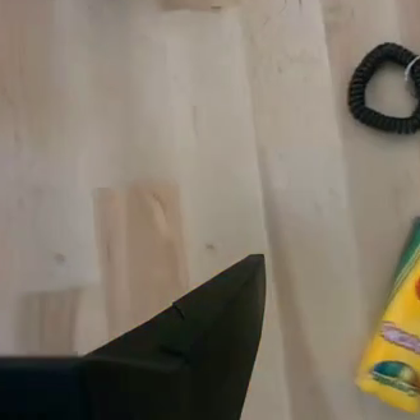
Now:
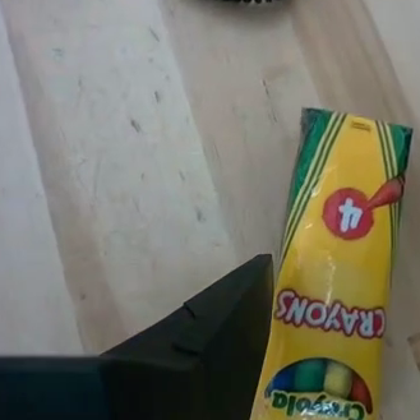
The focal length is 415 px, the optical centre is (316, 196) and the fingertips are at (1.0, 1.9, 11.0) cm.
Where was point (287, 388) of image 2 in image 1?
[380, 372]
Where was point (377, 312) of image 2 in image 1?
out of view
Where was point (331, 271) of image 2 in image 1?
[414, 318]
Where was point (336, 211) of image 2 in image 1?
out of view
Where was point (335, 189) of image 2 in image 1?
out of view
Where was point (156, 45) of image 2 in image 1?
[333, 155]
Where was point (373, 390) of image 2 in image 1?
out of view
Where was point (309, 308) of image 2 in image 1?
[398, 335]
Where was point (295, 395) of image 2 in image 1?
[383, 376]
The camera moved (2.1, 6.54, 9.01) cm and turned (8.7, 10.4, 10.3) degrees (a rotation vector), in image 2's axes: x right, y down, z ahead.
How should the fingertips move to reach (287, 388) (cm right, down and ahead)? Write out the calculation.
Same point in image 1: (380, 372)
Lens distortion: small
Without the rotation = (380, 372) rotated by (-8.7, -10.4, -10.3) degrees = (344, 439)
Parallax in x = 344 - 287 = 57 px
Pixels from centre = 344 - 316 = 28 px
Depth = (focal length * move right - pixels from centre * move ahead) / parallax = (415 * 2.1 - 28 * 9.01) / 57 = (871.5 - 252.28) / 57 = 619.22 / 57 = 10.9 cm
Right of the camera = (x - centre x) * depth / focal length = (287 - 316) * 10.9 / 415 = -0.8 cm
Down from the camera = (y - centre y) * depth / focal length = (388 - 196) * 10.9 / 415 = 5.0 cm
Offset = (right, down, depth) - fingertips = (-0.8, 5.0, 10.9) - (1.0, 1.9, 11.0) = (-1.8, 3.1, -0.1) cm
Between the fingers? no
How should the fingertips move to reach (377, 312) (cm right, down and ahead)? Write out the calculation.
Same point in image 1: out of view, so can't triangulate
Estimated depth: about 11.3 cm
Right of the camera = (x - centre x) * depth / focal length = (377 - 316) * 11.3 / 415 = 1.7 cm
Down from the camera = (y - centre y) * depth / focal length = (312 - 196) * 11.3 / 415 = 3.2 cm
Offset = (right, down, depth) - fingertips = (1.7, 3.2, 11.3) - (1.0, 1.9, 11.0) = (0.7, 1.3, 0.3) cm
Between the fingers? maybe
